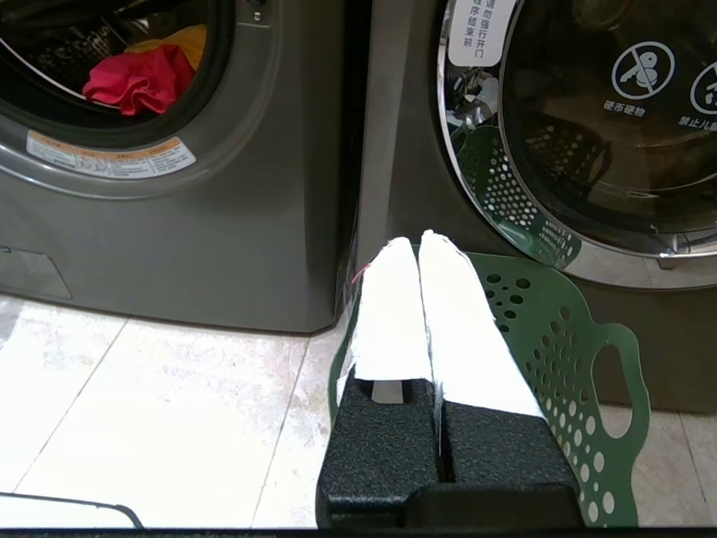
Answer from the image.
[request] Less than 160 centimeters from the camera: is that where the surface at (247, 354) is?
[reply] Yep.
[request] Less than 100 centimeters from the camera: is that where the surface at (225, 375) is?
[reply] Yep.
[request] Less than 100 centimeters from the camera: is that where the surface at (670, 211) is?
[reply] Yep.
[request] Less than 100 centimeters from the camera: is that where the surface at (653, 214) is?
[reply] Yep.
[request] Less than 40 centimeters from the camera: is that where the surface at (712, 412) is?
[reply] Nope.
